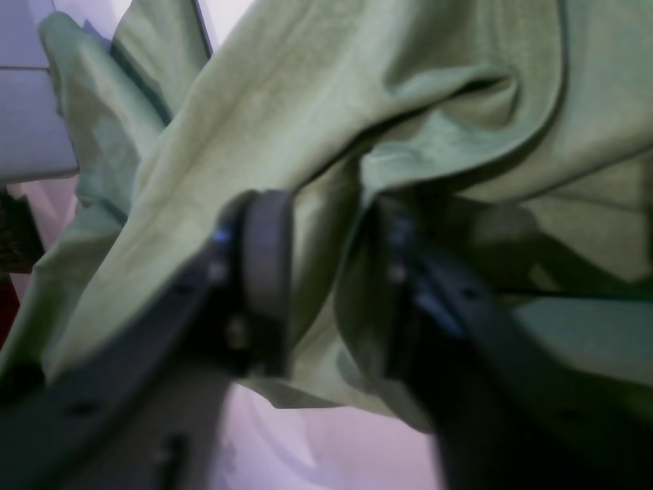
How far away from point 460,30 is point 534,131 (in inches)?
1.30

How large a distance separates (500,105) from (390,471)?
18.0cm

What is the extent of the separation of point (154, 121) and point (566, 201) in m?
0.226

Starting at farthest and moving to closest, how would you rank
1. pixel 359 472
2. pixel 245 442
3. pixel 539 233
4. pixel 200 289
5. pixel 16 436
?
pixel 245 442 > pixel 359 472 > pixel 539 233 > pixel 200 289 > pixel 16 436

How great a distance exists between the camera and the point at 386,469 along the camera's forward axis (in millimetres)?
214

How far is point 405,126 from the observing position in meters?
0.120

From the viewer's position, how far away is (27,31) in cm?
41.5

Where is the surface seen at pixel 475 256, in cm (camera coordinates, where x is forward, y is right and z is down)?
(12.8, 4.4, 0.3)

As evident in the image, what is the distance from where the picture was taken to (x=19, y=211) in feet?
2.318

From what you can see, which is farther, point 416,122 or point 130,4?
point 130,4

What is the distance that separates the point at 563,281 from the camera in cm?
11.6

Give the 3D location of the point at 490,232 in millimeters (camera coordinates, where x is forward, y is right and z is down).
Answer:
(124, 47, -4)

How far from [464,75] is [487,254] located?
5.0 cm

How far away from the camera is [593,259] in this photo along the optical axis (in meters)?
0.110

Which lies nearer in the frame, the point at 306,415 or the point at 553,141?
the point at 553,141

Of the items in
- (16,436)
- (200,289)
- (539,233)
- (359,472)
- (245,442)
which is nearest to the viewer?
(16,436)

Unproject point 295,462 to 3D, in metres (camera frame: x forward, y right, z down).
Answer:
(0.272, -0.020, 0.140)

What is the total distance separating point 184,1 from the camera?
23.7 cm

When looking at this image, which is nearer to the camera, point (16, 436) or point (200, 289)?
point (16, 436)

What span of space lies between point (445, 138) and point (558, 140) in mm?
27

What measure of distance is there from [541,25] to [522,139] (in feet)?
0.086

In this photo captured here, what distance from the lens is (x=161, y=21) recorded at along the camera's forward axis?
24.4cm

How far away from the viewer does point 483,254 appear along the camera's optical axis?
127 mm
